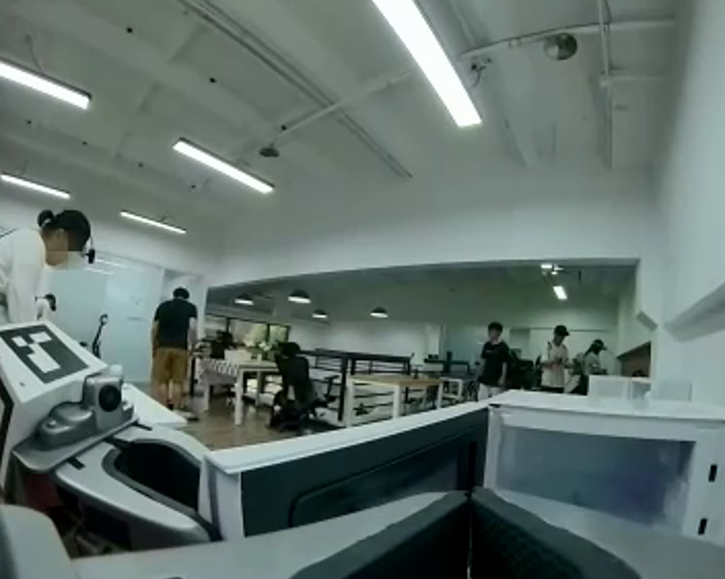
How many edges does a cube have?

12 edges

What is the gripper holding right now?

Nothing

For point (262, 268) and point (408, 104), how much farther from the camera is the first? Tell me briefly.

My estimate is 2.90 m.

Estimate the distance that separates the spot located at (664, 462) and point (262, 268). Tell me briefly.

Just about 5.82 m.

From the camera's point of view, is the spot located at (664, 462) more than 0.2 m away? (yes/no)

Yes

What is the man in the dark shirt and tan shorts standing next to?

A table

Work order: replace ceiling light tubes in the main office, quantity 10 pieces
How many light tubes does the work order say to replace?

10 pieces

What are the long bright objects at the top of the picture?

They are ceiling lights.

